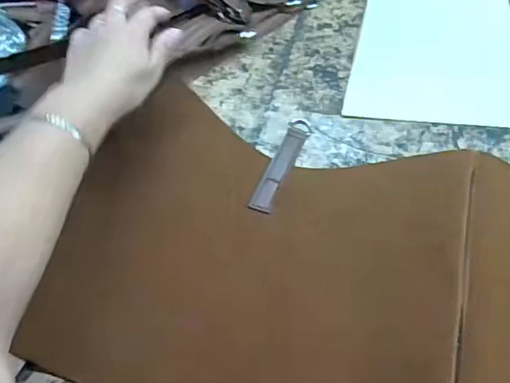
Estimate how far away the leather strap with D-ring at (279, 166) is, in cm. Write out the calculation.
Edges: (303, 120), (256, 211)
True size: about 10.0 cm
Size in pixels = sqrt((303 - 256)^2 + (211 - 120)^2) = 102 px
Focal length: about 510 px
Distance from the camera = focal length * true size / size in pixels = 510 * 10.0 / 102 = 50.0 cm
